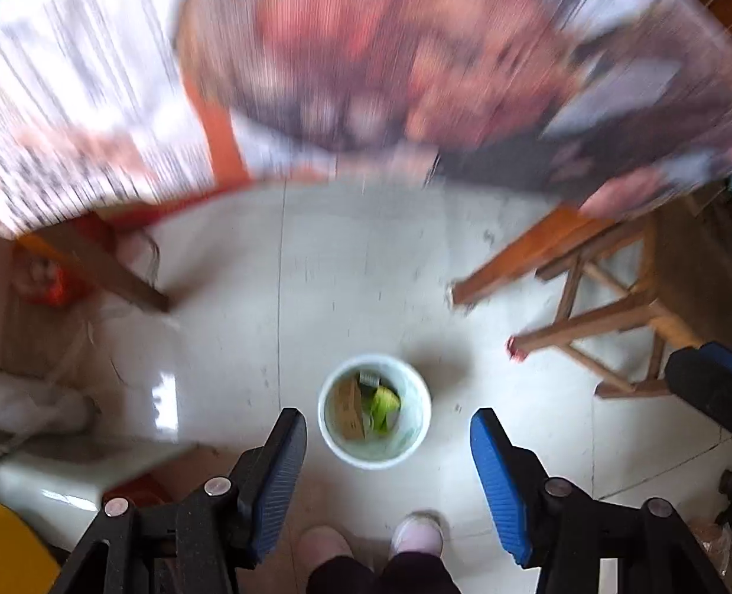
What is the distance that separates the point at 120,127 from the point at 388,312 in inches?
26.42

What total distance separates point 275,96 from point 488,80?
0.109 metres

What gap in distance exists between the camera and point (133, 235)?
0.758 meters

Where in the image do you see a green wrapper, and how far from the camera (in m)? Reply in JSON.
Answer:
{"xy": [386, 403], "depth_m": 0.692}

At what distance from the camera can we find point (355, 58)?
0.477ft

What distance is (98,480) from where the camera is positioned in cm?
30.7

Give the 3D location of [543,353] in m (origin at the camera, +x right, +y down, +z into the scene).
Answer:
(0.437, 0.136, 0.812)

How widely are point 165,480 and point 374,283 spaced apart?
64.5 centimetres

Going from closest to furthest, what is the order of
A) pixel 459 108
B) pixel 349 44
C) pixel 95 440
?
1. pixel 349 44
2. pixel 459 108
3. pixel 95 440

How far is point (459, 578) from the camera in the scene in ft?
2.103

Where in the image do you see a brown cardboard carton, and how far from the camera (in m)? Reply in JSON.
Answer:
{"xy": [347, 416], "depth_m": 0.685}

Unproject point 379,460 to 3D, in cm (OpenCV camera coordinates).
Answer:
(2.0, 26.4, 54.9)

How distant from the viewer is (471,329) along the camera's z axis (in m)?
0.804

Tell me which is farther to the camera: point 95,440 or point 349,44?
point 95,440

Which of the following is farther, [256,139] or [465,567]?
[465,567]

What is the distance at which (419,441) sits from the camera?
55.4 centimetres

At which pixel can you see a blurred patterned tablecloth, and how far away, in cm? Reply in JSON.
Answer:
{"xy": [365, 64], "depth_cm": 14.8}

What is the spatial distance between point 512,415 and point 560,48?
79.1 cm

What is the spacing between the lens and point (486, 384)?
30.50 inches

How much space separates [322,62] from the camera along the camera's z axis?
146mm

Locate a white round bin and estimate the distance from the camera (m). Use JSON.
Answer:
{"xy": [413, 437], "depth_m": 0.579}

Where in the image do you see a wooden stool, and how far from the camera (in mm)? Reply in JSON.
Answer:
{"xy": [619, 312], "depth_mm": 450}
